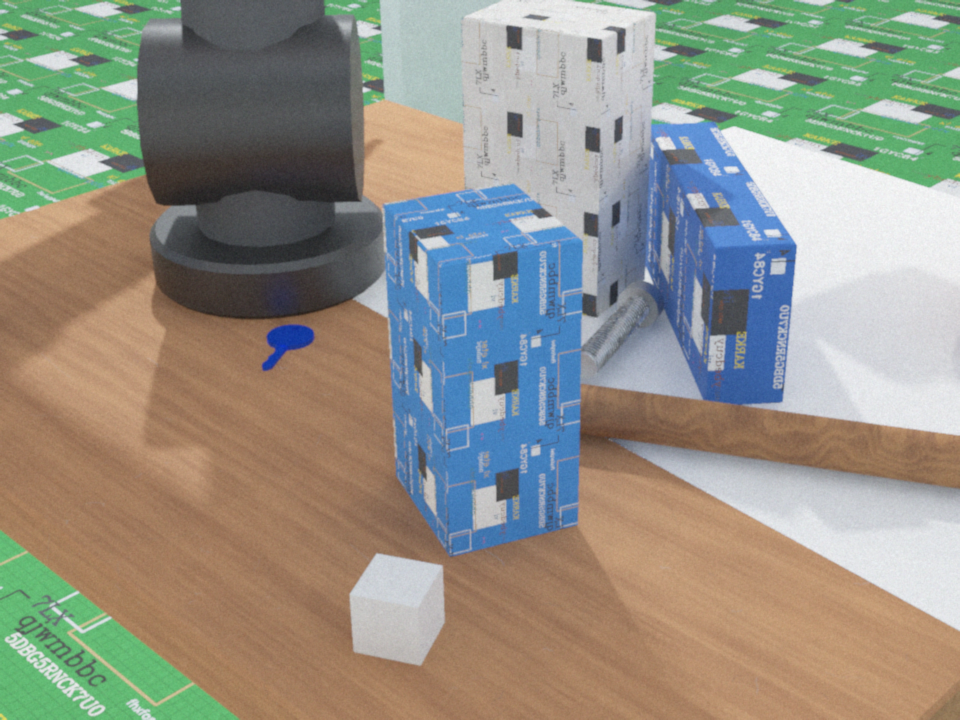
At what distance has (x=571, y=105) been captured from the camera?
0.797 metres

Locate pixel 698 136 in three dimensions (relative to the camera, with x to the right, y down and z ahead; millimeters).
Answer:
(128, -131, 856)

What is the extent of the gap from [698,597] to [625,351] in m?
0.223

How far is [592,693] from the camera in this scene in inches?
22.20

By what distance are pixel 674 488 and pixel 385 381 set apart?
179mm

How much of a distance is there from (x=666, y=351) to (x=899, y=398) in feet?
0.419

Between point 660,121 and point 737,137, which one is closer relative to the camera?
point 737,137

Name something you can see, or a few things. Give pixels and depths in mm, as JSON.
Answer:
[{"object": "bolt", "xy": [621, 325], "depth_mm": 800}, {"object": "key", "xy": [286, 342], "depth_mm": 823}]

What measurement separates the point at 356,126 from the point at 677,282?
0.682 ft

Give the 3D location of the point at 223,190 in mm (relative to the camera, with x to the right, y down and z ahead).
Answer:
(-148, -98, 844)

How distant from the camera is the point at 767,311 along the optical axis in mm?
733

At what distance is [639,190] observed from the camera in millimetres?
855

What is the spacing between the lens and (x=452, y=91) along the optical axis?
8.439ft

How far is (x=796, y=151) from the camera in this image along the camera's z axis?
1090 millimetres

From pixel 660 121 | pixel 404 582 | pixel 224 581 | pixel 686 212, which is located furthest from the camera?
pixel 660 121

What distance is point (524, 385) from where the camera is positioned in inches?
24.34

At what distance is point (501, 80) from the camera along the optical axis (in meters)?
0.816

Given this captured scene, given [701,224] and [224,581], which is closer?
[224,581]
